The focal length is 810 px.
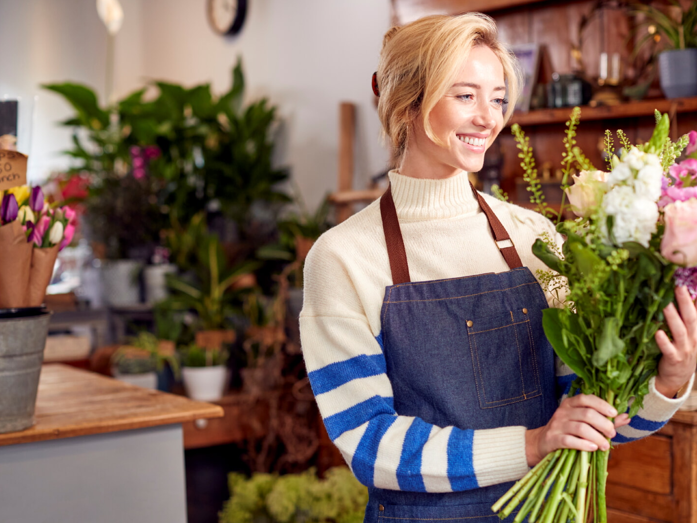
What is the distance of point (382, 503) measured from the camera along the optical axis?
4.48ft

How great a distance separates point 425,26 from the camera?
4.40ft

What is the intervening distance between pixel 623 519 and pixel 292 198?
2630 mm

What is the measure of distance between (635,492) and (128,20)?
516 centimetres

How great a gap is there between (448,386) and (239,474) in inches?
84.2

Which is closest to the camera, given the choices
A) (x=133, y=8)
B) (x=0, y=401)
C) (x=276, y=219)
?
(x=0, y=401)

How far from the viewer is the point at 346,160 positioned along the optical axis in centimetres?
396

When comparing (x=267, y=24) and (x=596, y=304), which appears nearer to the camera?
(x=596, y=304)

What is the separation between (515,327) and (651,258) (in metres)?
0.39

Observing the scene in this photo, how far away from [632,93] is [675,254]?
1835mm

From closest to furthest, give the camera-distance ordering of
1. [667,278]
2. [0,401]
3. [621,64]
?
[667,278]
[0,401]
[621,64]

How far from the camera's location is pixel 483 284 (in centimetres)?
139

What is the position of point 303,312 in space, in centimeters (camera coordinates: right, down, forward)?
(-8, 9, 139)

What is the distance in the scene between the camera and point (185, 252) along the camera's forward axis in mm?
4221

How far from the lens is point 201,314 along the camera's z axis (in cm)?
382

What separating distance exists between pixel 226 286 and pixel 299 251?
0.50m

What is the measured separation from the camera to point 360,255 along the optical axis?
1395 mm

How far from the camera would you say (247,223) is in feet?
14.5

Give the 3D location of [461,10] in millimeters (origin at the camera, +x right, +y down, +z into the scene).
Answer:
(444, -989, 3171)

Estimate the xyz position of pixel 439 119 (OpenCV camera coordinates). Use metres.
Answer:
(0.15, -0.23, 1.33)

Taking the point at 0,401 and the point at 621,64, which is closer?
the point at 0,401

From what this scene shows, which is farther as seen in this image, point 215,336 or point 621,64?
point 215,336

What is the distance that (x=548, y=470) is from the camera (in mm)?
1179
